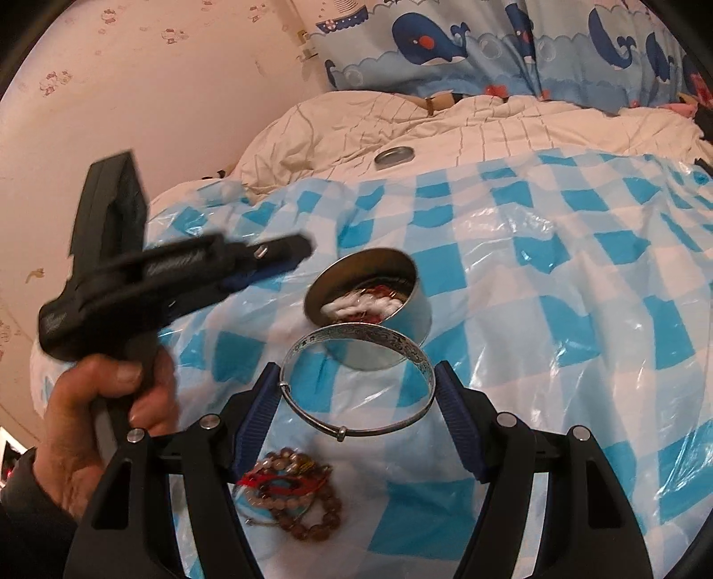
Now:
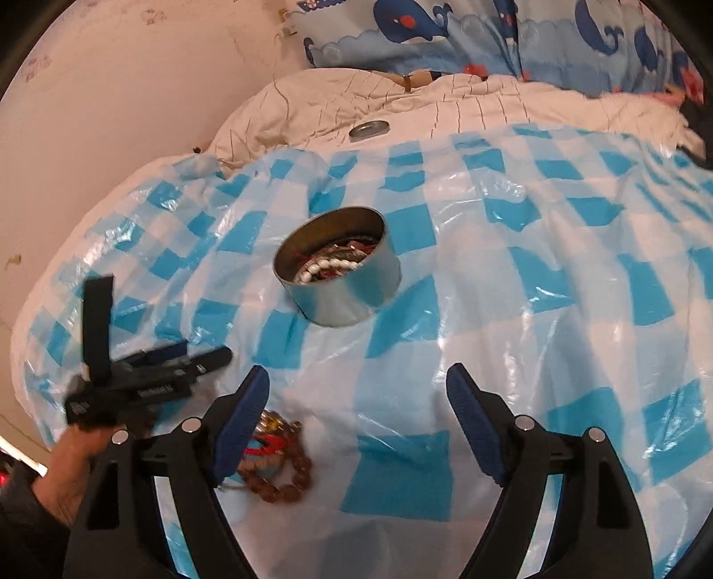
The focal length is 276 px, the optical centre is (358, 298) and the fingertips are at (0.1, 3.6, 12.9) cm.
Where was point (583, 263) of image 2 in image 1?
[610, 307]
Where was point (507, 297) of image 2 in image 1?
[536, 348]
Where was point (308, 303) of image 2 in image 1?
[338, 344]
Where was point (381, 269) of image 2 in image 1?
[412, 314]
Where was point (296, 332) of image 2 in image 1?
[327, 375]
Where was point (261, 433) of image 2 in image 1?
[292, 474]
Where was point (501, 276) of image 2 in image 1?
[530, 325]
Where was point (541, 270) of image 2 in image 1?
[569, 317]
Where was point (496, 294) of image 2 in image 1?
[525, 345]
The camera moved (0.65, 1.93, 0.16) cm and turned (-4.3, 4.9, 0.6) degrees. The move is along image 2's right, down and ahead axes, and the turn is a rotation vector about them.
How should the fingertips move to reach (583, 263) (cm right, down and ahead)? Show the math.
Match in image 1: (610, 307)
Lens distortion: too large to triangulate
Depth ≈ 14.4 cm
Right of the camera ≈ 15.9 cm
Down from the camera ≈ -2.5 cm
Offset = (right, down, depth) − fingertips = (15.9, -2.5, 14.4) − (0.1, 3.6, 12.9) = (15.8, -6.1, 1.5) cm
Between the fingers? no
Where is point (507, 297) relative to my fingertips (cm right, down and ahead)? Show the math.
Match in image 1: (536, 348)
Lens distortion: too large to triangulate
Depth ≈ 14.9 cm
Right of the camera ≈ 9.0 cm
Down from the camera ≈ -0.1 cm
Offset = (right, down, depth) − fingertips = (9.0, -0.1, 14.9) − (0.1, 3.6, 12.9) = (8.9, -3.7, 2.0) cm
Between the fingers? no
